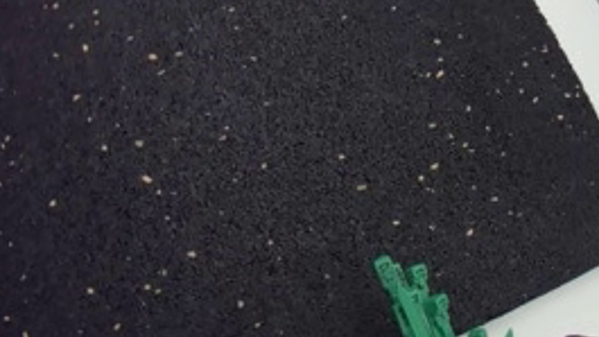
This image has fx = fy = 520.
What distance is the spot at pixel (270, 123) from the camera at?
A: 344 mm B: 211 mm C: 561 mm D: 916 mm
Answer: A
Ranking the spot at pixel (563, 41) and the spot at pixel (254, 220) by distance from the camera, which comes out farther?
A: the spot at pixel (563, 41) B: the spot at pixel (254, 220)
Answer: A
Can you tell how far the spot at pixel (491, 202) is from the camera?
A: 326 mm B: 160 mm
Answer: A
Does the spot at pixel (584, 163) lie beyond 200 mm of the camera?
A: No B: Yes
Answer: B
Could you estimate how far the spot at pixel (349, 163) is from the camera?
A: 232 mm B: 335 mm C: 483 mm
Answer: B
